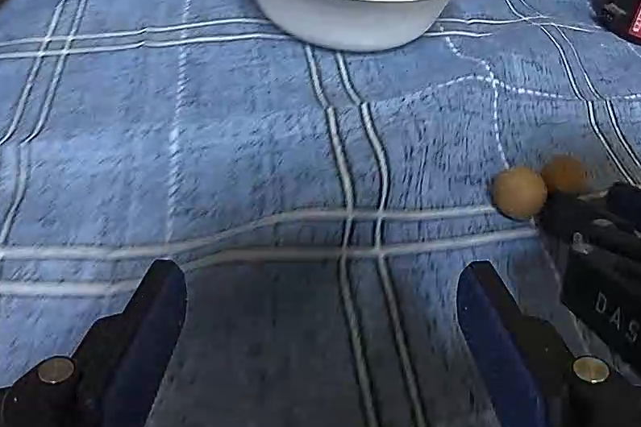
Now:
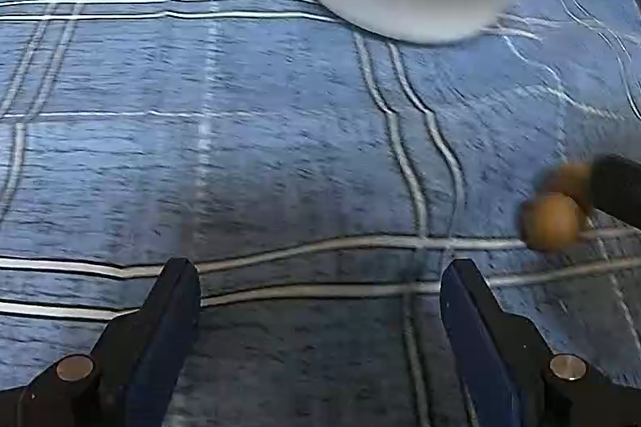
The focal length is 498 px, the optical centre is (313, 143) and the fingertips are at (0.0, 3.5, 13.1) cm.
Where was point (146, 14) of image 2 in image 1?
[126, 44]
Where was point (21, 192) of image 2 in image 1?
[28, 197]
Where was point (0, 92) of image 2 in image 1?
[6, 118]
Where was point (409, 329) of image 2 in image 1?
[346, 287]
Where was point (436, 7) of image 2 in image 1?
[375, 19]
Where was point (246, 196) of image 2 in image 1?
[208, 188]
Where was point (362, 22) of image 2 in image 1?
[310, 38]
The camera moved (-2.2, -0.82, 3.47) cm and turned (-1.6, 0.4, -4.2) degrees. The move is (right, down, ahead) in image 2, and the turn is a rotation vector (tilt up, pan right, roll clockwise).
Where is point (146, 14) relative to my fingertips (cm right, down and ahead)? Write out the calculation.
Same point in image 1: (126, 44)
Lens distortion: too large to triangulate
Depth ≈ 22.7 cm
Right of the camera ≈ -8.1 cm
Down from the camera ≈ -6.3 cm
Offset = (right, down, depth) - fingertips = (-8.1, -6.3, 22.7) - (0.0, 3.5, 13.1) = (-8.1, -9.8, 9.6) cm
Would closing now pinch that exact spot? no
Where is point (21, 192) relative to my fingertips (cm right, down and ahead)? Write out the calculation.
Same point in image 1: (28, 197)
Lens distortion: noticeable, but triangulation still works here
Corrected for the turn = (28, 197) rotated by (1.6, -0.4, 4.2) degrees = (21, 162)
Disparity in y = 162 - 192 = -30 px
Pixels from centre = 162 - 143 = 19 px
Depth = (focal length × move down - pixels from centre × move ahead) / disparity = (498 × (-0.82) - 19 × 3.47) / (-30) = (-408.36 - 65.93) / (-30) = -474.29 / (-30) = 15.8 cm
Right of the camera ≈ -10.6 cm
Down from the camera ≈ 1.8 cm
Offset = (right, down, depth) - fingertips = (-10.6, 1.8, 15.8) - (0.0, 3.5, 13.1) = (-10.6, -1.7, 2.7) cm
Would closing now pinch that exact spot? no
